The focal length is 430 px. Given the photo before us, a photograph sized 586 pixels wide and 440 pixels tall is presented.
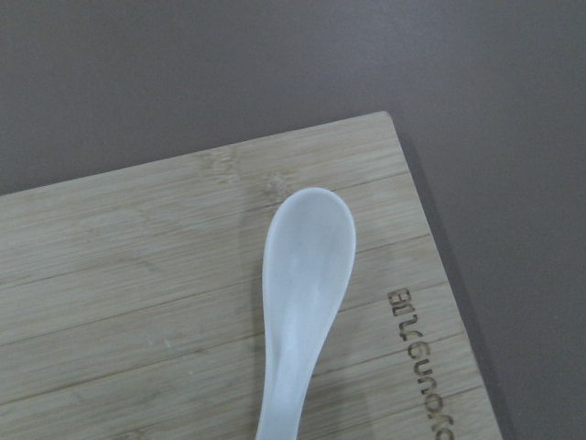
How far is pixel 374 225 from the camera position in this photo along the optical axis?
0.188m

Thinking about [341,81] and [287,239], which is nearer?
[287,239]

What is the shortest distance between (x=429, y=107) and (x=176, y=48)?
0.135m

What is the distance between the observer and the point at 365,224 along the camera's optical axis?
188 millimetres

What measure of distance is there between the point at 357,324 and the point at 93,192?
0.123 meters

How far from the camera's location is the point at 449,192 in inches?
8.35

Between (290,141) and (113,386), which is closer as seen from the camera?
(113,386)

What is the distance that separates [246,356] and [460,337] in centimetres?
8.9

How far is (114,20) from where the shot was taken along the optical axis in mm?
218

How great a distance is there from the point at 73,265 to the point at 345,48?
0.555 ft

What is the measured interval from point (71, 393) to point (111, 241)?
2.33 inches

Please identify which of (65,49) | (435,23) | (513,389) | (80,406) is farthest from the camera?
(435,23)

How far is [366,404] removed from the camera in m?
0.168

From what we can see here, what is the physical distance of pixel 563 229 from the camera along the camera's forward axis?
0.213m

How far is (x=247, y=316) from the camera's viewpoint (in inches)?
6.79

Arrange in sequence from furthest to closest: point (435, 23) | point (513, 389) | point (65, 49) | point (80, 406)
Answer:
point (435, 23), point (65, 49), point (513, 389), point (80, 406)

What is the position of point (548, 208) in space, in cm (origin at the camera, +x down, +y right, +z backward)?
(-0.7, 12.9, -21.5)

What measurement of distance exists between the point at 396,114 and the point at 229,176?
0.310ft

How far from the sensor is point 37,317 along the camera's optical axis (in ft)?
0.542

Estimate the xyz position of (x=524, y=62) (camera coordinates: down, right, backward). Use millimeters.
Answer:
(-88, 127, -234)

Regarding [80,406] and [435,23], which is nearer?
[80,406]

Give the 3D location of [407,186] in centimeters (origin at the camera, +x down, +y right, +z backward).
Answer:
(-1.6, 5.2, -19.5)

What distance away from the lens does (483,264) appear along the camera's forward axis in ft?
0.673
